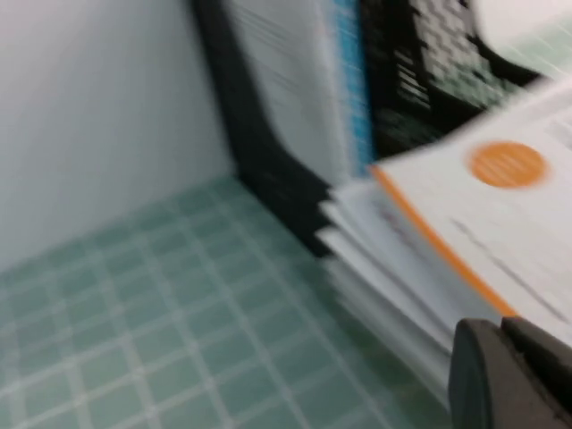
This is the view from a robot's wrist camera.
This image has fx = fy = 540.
Q1. How far into the scene is the holder at pixel (x=268, y=161), counting from the camera?
A1. It's about 51.4 centimeters away.

Q2. How far back is the surface at (x=144, y=306) relative to the surface at (x=392, y=300), as seen by the camera?
A2. 17.9 centimeters.

Q3. The surface at (x=273, y=315) — depth?
A3. Roughly 47.7 centimeters.

Q4. What is the depth value of the surface at (x=252, y=245)?
A4. The depth is 55.8 centimeters.

Q5. The surface at (x=272, y=103) — depth?
A5. Estimated at 43.9 centimeters.

